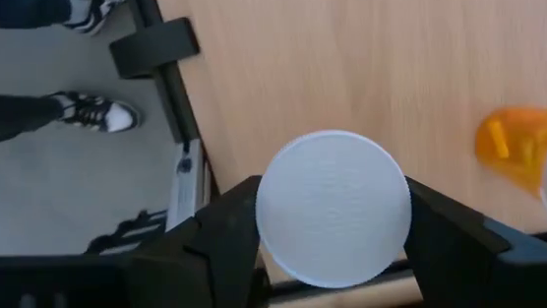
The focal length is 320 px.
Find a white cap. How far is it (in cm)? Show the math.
Position in the image: (334, 198)
Opposite edges: (333, 131), (333, 287)
Size in pixels = 287 - 131 = 156 px
Real size ≈ 4.6 cm
Depth = focal length * real size / size in pixels = 320 * 4.6 / 156 = 9.4 cm
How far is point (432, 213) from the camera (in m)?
0.079
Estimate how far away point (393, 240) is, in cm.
9.3
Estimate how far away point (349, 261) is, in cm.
9.4
